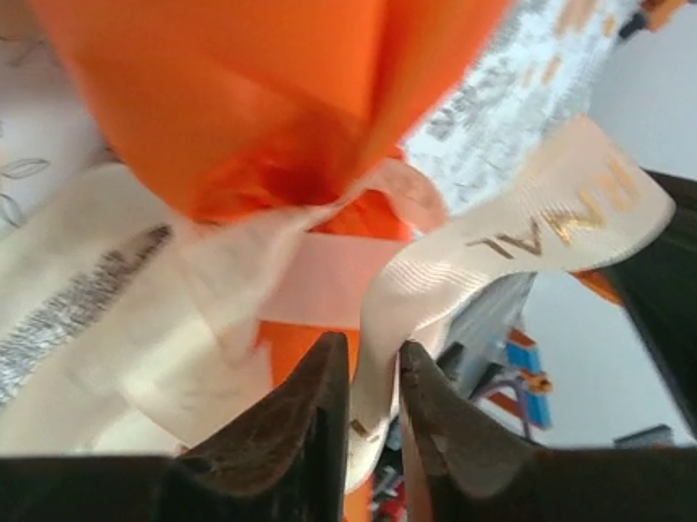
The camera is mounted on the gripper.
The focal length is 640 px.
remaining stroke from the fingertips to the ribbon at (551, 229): 0.013 m
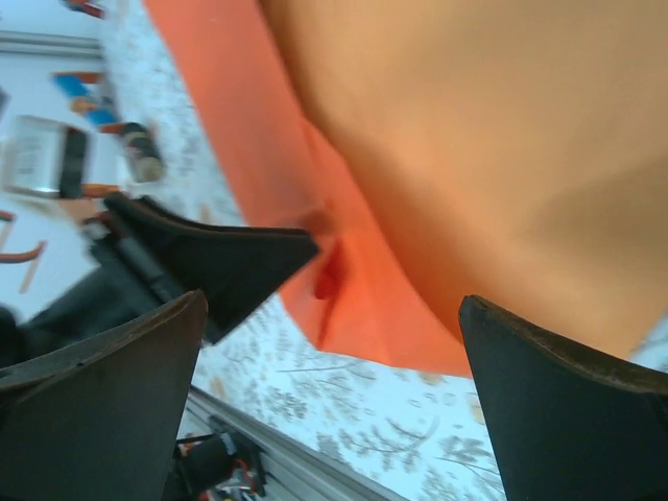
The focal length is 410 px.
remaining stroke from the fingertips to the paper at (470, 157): 0.073 m
